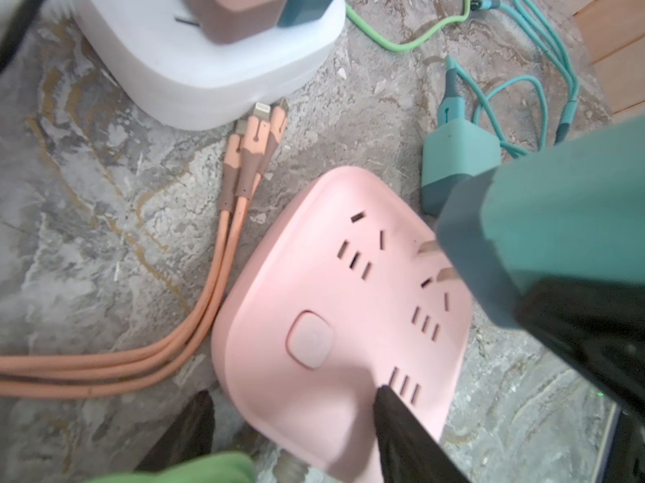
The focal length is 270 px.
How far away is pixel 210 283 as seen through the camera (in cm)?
9.8

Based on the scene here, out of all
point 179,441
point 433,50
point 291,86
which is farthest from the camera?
point 433,50

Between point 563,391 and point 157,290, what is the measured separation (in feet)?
0.957

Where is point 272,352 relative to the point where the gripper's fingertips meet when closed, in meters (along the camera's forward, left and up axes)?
(-0.010, 0.004, 0.021)

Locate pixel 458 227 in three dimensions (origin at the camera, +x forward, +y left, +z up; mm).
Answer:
(76, -35, 3)

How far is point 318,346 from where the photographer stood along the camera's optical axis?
90mm

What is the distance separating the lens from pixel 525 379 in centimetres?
20.3

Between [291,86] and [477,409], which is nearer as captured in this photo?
[291,86]

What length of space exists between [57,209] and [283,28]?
0.097 metres

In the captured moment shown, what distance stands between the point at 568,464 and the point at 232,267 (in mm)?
279

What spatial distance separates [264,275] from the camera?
0.084 meters

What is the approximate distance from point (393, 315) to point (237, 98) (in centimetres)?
9.6

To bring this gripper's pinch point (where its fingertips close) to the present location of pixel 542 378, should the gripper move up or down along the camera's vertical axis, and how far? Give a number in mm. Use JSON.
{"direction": "down", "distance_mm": 40}

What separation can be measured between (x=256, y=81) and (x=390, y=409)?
111mm

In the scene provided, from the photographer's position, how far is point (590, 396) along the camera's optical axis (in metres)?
0.245

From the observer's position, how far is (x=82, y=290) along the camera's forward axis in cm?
8.1

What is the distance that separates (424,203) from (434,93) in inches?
3.17

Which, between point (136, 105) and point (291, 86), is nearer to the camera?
point (136, 105)

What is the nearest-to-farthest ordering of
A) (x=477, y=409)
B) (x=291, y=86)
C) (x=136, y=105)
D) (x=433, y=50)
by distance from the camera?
(x=136, y=105) < (x=291, y=86) < (x=477, y=409) < (x=433, y=50)

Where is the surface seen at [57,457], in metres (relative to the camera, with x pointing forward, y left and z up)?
(0.072, 0.080, -0.061)

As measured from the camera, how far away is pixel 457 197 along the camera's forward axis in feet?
0.275

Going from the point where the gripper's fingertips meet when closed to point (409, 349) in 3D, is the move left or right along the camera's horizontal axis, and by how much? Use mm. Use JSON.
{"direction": "right", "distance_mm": 44}

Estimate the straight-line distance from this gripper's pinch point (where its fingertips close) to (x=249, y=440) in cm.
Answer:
2.8

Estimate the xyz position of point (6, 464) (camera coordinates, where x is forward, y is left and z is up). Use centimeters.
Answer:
(6.6, 9.0, -6.0)

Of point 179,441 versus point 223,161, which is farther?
point 223,161

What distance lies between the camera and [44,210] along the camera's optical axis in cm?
7.9

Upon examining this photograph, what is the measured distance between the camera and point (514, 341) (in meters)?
0.202
